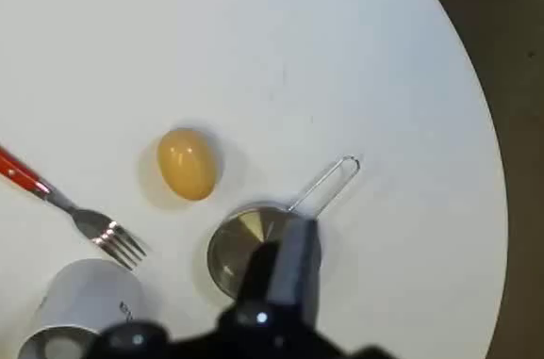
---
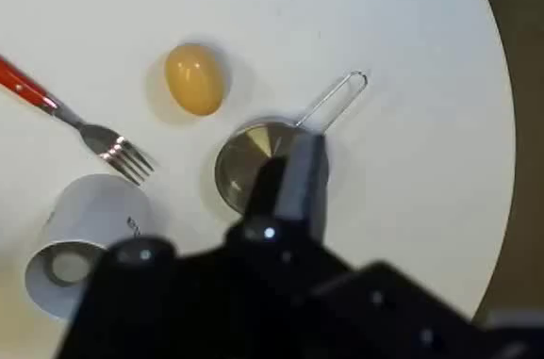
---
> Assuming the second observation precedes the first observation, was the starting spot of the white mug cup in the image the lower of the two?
No.
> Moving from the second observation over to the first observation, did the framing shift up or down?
Up.
